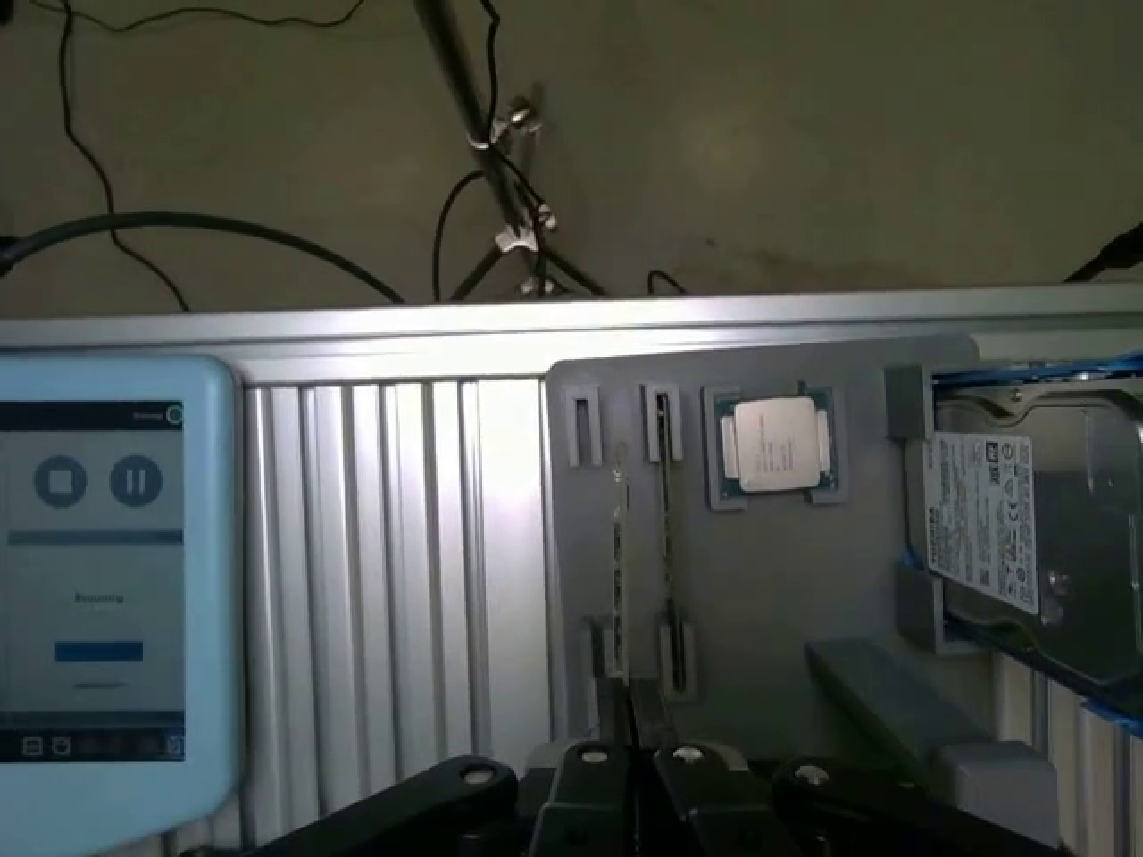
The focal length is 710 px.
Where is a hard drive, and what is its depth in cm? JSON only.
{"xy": [1026, 482], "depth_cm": 24.5}
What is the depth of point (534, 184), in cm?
119.2
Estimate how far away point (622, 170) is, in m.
1.192
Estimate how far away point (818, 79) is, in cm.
119.3
